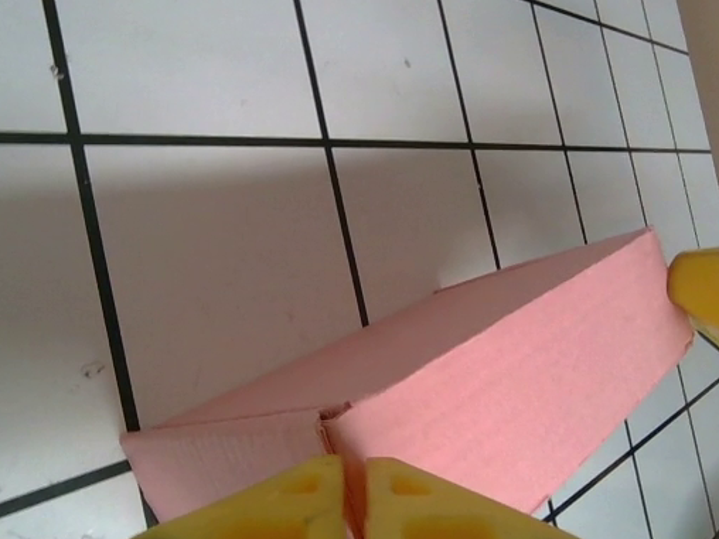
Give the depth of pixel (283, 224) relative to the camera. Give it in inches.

8.4 inches

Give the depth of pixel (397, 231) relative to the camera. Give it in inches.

10.0 inches

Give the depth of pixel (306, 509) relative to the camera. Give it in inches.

2.8 inches

